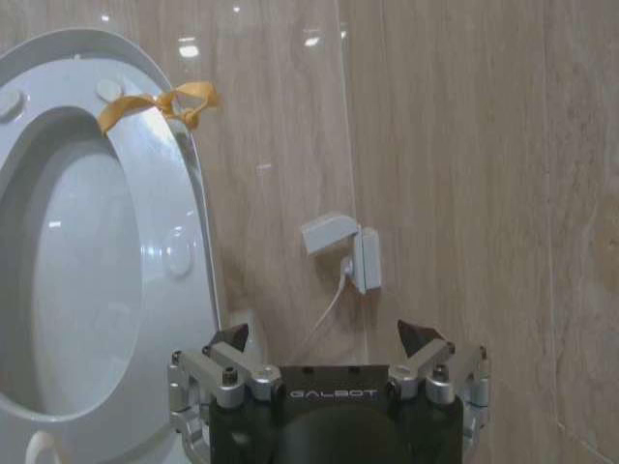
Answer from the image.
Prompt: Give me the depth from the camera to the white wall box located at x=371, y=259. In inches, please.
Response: About 25.7in.

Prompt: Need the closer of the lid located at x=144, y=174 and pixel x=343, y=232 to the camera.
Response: The lid located at x=144, y=174.

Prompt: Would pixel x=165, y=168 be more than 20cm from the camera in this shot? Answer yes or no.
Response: Yes

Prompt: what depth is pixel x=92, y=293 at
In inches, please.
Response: 17.7in.

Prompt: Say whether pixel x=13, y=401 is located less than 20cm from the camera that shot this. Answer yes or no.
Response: No

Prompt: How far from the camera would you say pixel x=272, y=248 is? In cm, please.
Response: 79.7cm, roughly.

